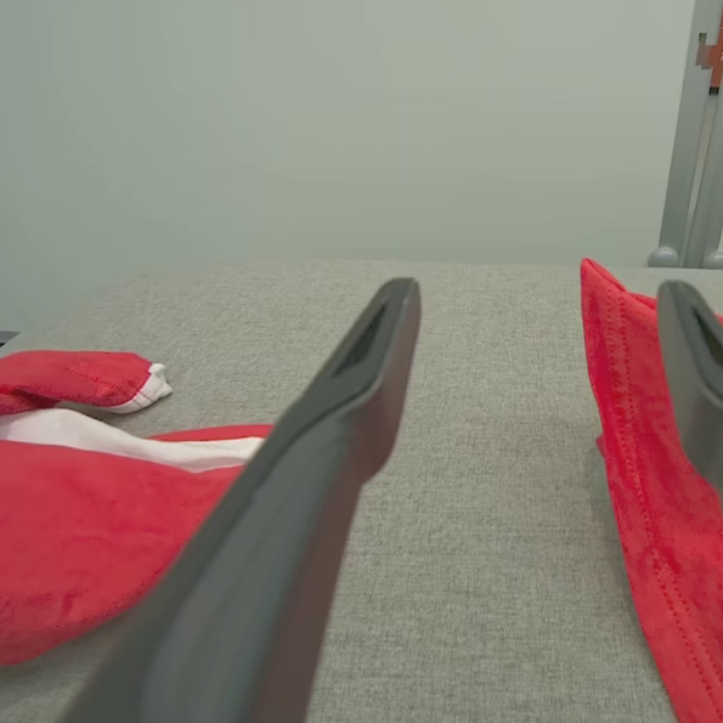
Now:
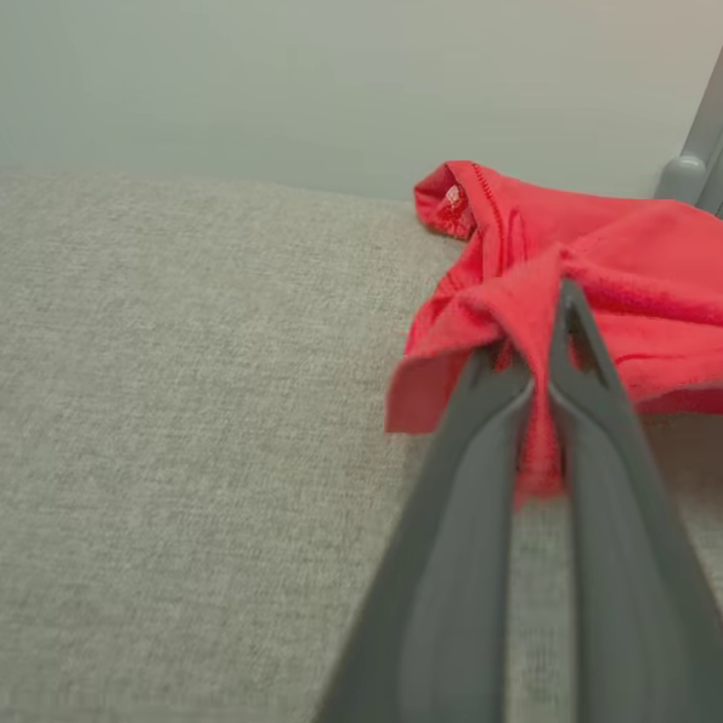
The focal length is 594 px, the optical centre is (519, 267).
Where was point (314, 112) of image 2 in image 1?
[398, 248]
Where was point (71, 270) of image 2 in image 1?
[320, 288]
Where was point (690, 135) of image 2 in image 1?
[662, 235]
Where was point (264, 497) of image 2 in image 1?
[437, 349]
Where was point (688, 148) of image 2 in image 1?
[662, 243]
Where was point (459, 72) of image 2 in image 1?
[496, 209]
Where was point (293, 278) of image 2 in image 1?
[429, 285]
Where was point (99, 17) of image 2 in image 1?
[258, 199]
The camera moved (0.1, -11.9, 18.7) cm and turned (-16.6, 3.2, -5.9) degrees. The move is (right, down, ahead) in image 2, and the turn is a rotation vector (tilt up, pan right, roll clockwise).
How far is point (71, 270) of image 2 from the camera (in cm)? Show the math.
In image 1: (320, 288)
Lens distortion: too large to triangulate
Depth by eye ≈ 20.4 cm
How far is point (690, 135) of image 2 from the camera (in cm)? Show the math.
In image 1: (662, 235)
Lens distortion: small
Corrected for the turn = (662, 235) rotated by (16.6, -3.2, 5.9) degrees = (646, 71)
Parallax in y = 71 − 135 = -64 px
Pixels from centre = 71 − 267 = -196 px
Depth = (focal length × move down − pixels from centre × move ahead) / parallax = (594 × (-11.9) − (-196) × 18.7) / (-64) = (-7068.6 − (-3665.2)) / (-64) = -3403.4 / (-64) = 53.2 cm
